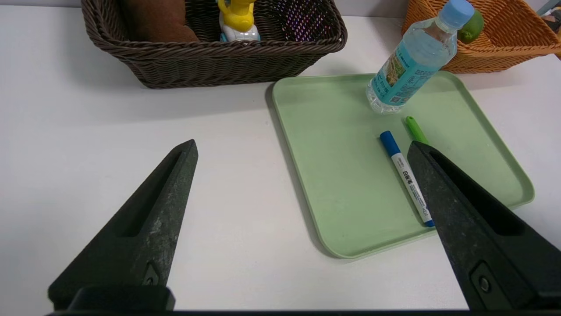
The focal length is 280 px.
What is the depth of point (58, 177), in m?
0.302
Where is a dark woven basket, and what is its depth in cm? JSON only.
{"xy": [303, 31], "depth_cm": 43.9}
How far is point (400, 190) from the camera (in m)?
0.392
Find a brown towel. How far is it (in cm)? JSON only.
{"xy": [154, 16], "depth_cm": 33.2}
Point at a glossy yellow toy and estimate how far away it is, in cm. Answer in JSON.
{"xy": [242, 13], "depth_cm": 38.4}
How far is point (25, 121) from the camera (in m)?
0.322
